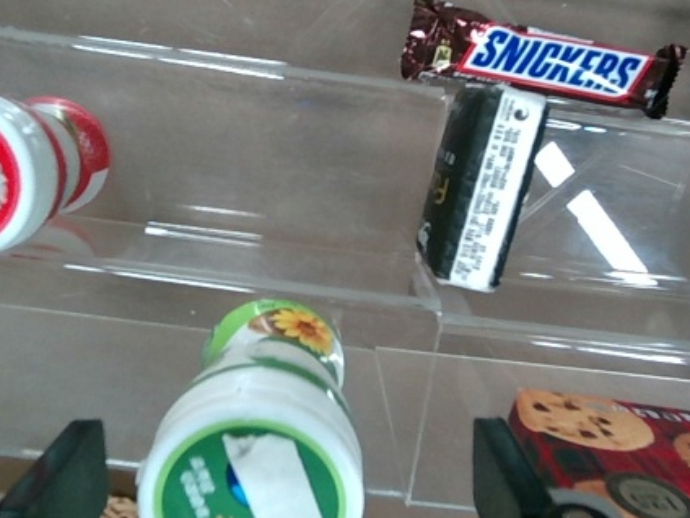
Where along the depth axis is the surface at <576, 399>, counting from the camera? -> 23.7cm
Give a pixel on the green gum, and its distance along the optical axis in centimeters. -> <254, 484>, 15.1cm
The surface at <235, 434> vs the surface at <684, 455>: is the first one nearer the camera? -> yes
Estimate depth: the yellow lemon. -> no yellow lemon in view
